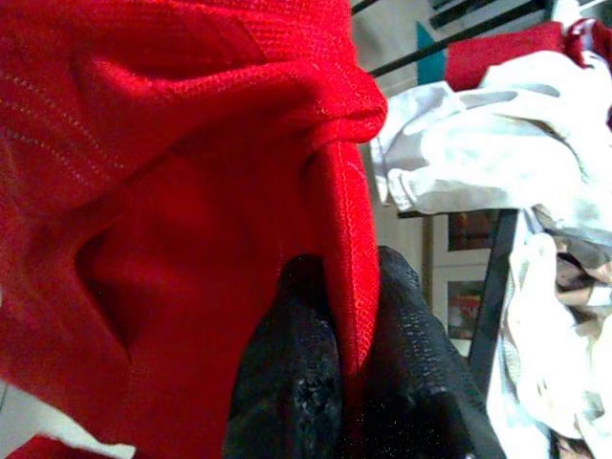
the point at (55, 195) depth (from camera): 12cm.
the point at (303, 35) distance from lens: 7cm.
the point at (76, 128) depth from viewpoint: 10cm.
